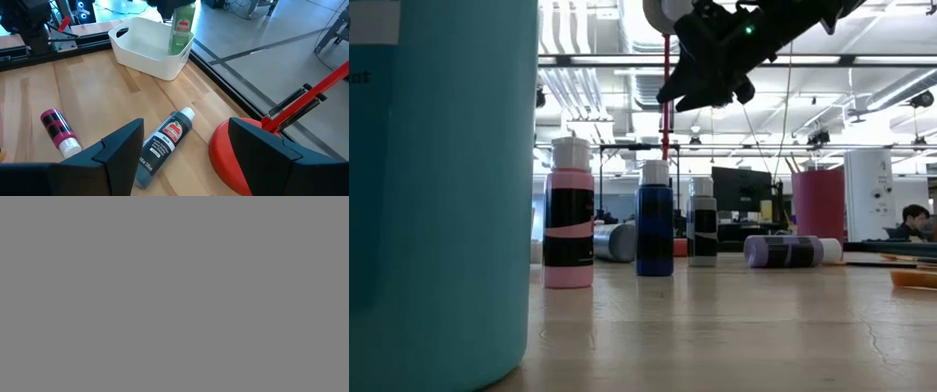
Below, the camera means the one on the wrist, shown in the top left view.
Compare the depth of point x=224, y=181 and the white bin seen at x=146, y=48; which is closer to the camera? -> Point x=224, y=181 is nearer the lens.
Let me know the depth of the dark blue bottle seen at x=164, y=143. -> That's 28.1 centimeters.
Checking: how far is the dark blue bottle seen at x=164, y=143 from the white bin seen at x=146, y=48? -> The distance is about 34.3 centimeters.
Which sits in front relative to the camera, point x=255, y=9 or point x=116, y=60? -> The closer one is point x=116, y=60.
